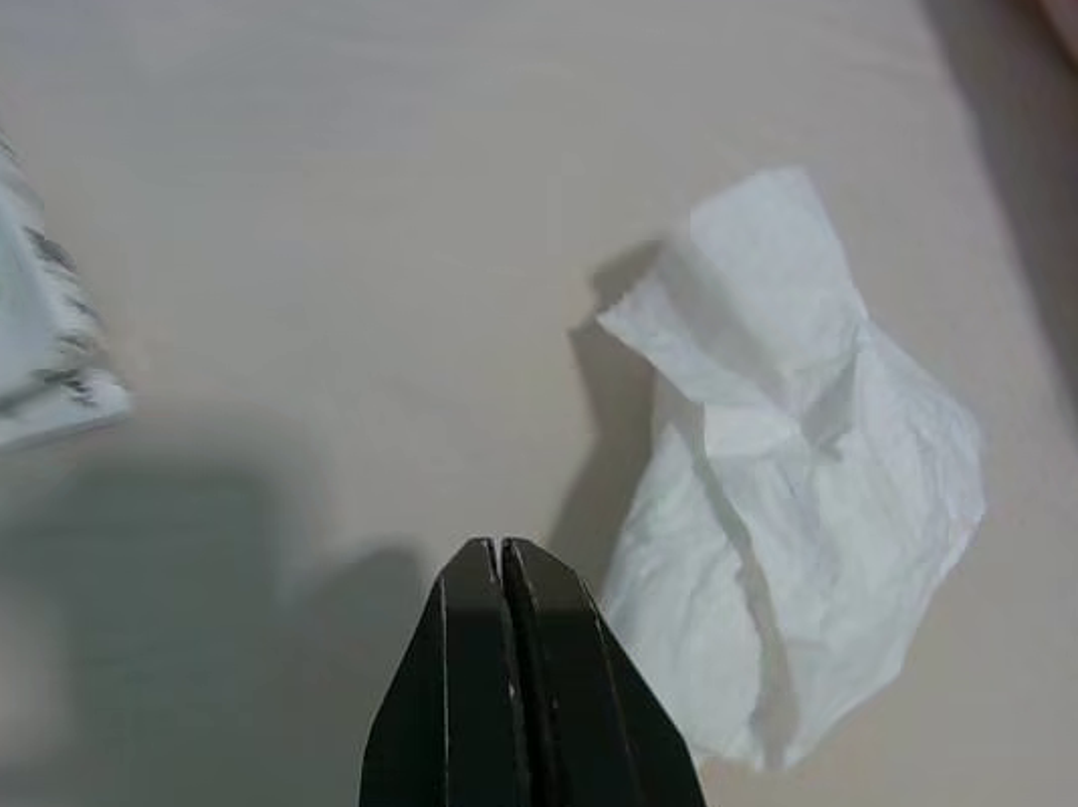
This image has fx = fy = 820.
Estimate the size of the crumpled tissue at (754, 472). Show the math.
True size ≈ 8.8 cm
Edge pixels: (630, 291), (895, 677)
Apparent size = sqrt((895 - 630)^2 + (677 - 291)^2) = 468 px
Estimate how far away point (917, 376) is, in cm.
16.4
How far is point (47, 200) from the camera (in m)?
0.202
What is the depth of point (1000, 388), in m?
0.189
